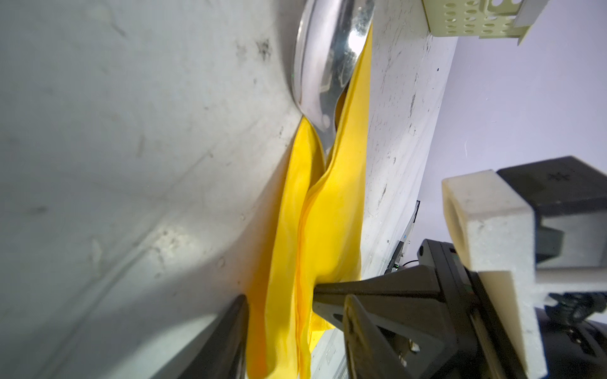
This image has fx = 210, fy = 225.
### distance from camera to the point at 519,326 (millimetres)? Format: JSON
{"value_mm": 92}

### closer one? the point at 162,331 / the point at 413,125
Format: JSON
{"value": "point at 162,331"}

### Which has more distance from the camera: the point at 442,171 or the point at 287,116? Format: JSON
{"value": "point at 442,171"}

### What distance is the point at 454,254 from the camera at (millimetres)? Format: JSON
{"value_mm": 150}

